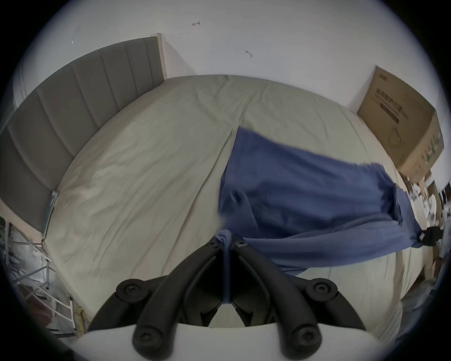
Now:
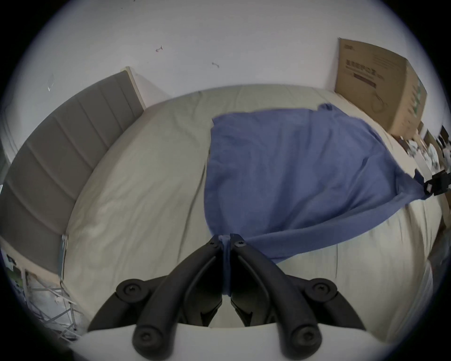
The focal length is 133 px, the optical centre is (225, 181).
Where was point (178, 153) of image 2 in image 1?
[195, 130]
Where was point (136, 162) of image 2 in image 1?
[147, 130]
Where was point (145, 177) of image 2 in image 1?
[155, 147]
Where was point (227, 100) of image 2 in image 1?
[253, 91]
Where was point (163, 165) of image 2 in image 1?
[176, 139]
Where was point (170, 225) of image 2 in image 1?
[173, 205]
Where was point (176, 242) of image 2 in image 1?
[177, 224]
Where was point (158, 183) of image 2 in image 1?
[168, 156]
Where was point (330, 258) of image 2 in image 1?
[323, 272]
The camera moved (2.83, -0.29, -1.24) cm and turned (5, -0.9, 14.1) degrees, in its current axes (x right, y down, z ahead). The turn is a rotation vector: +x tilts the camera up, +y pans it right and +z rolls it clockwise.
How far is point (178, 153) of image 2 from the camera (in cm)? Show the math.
In image 1: (195, 130)
Lens distortion: small
With the camera's turn undone = (195, 130) rotated by (-5, 0.9, -14.1) degrees = (188, 151)
Disparity in x = 188 − 178 = 10 px
Pixels from centre = 188 − 225 = -37 px
Depth = (focal length × move right − pixels from centre × move ahead) / disparity = (133 × 2.83 − (-37) × (-1.24)) / 10 = (376.39 − 45.88) / 10 = 330.51 / 10 = 33.1 cm
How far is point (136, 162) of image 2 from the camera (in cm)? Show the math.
In image 1: (147, 130)
Lens distortion: too large to triangulate
Depth ≈ 33.6 cm
